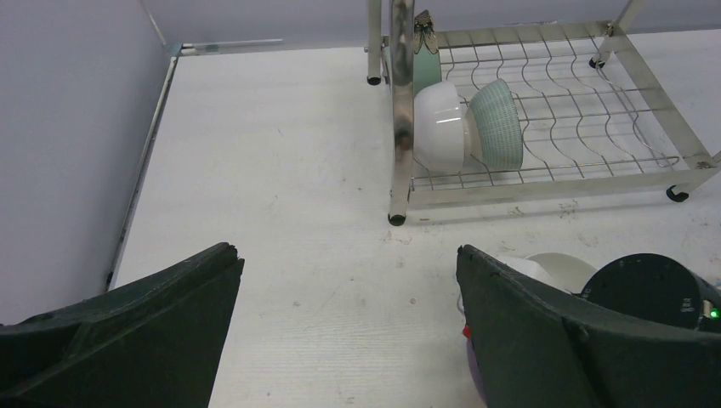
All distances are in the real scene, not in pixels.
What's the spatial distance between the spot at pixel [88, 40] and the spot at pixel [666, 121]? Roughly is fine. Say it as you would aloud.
Eighty centimetres.
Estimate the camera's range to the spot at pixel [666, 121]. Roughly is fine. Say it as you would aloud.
Fifty-one centimetres.
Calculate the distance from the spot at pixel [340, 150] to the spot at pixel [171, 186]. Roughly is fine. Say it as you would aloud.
Twenty-five centimetres.
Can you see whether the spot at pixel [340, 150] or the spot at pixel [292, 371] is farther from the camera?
The spot at pixel [340, 150].
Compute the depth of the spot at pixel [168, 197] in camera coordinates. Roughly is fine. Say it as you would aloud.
Fifty-one centimetres.
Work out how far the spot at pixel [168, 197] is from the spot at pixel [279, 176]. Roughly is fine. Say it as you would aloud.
Sixteen centimetres.
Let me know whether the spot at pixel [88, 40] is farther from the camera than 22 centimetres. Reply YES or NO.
YES.
